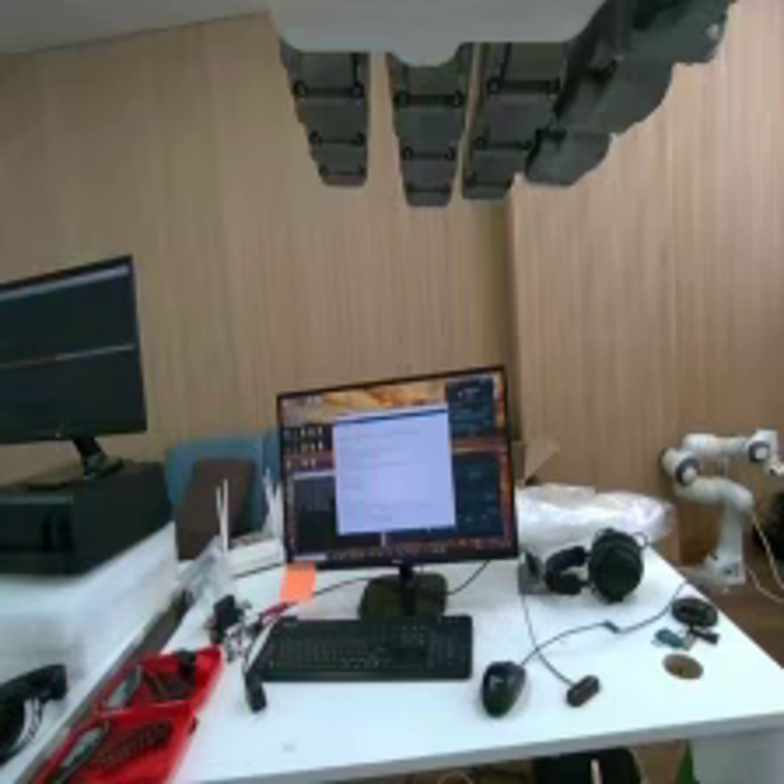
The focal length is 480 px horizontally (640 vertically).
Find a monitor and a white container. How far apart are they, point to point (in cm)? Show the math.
Monitor: pixel (404, 474), depth ≈ 108.2 cm
White container: pixel (78, 621), depth ≈ 99.8 cm
Difference in the image plane ≈ 72.0 cm
Depth difference = 108.2 - 99.8 = 8.4 cm
Straight-line distance = √(difference in the image plane² + depth difference²) = √(72.0² + 8.4²) = 72.5 cm
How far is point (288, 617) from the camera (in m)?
1.095
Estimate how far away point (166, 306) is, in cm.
271.8
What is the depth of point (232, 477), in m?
2.391
